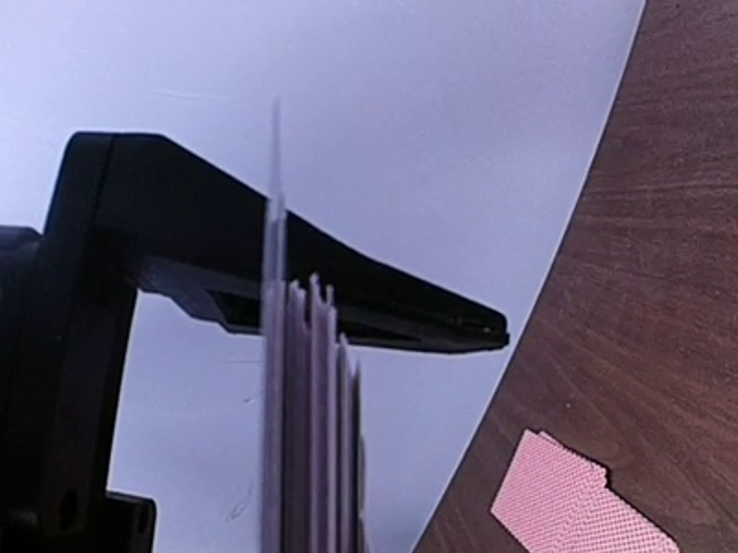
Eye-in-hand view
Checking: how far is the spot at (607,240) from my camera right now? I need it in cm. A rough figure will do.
42 centimetres
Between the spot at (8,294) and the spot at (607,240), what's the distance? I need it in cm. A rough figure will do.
40 centimetres
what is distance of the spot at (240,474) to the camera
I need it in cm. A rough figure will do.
53 centimetres
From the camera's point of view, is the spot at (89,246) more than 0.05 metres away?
yes
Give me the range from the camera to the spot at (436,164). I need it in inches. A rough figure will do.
20 inches
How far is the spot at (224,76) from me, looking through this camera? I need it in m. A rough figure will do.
0.47 metres
